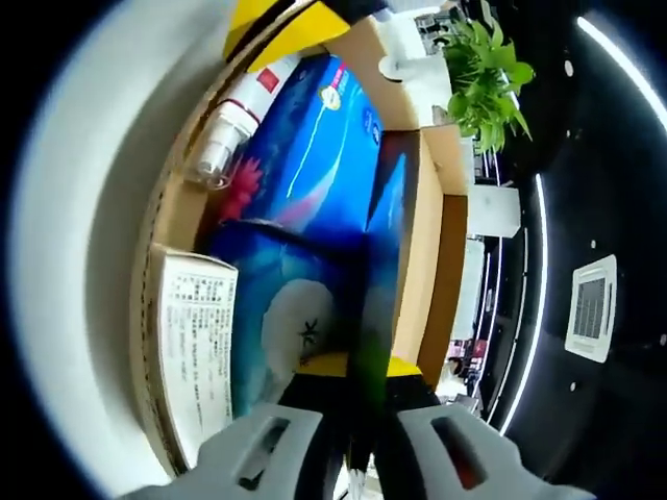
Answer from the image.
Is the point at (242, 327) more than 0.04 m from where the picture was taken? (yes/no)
yes
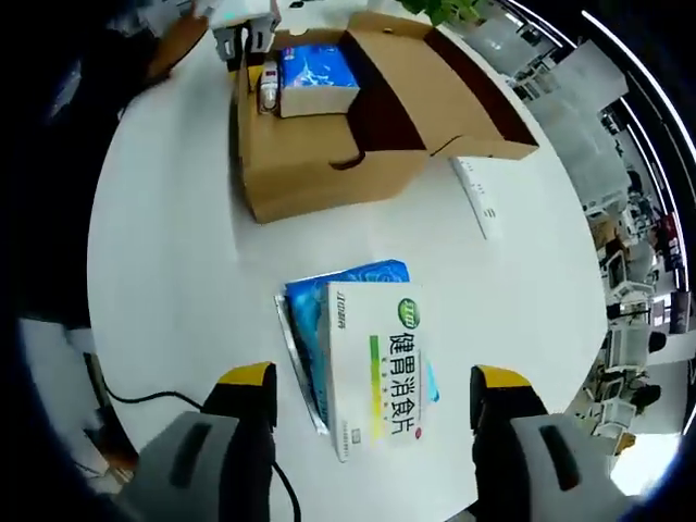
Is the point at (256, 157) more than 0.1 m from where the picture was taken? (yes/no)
yes
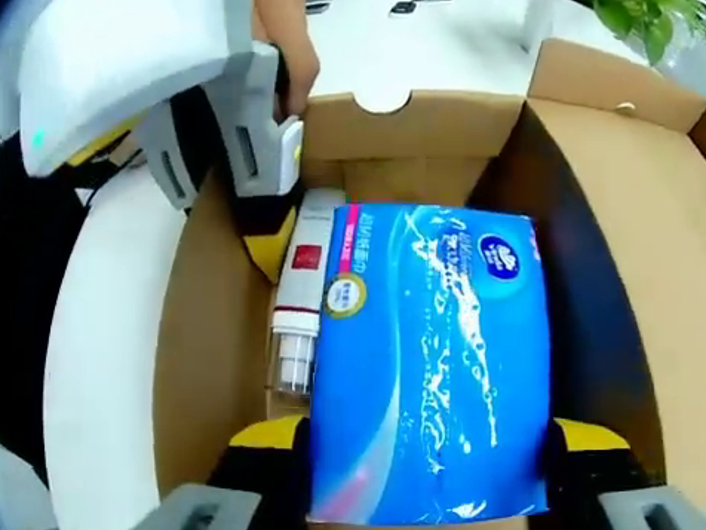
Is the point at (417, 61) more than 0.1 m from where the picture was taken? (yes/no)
yes
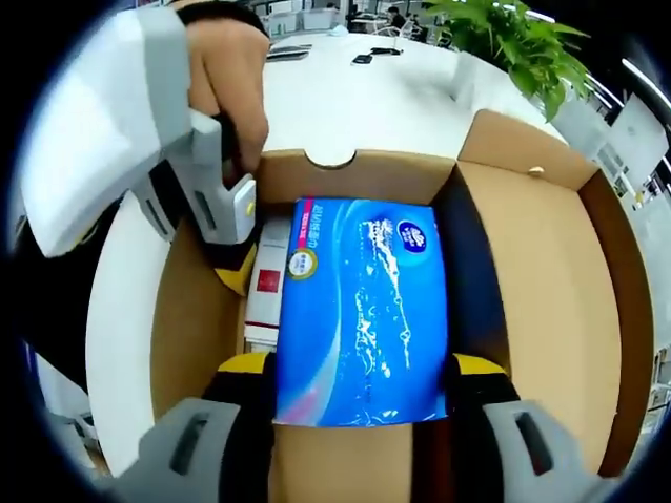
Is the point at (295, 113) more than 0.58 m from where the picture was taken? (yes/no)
no
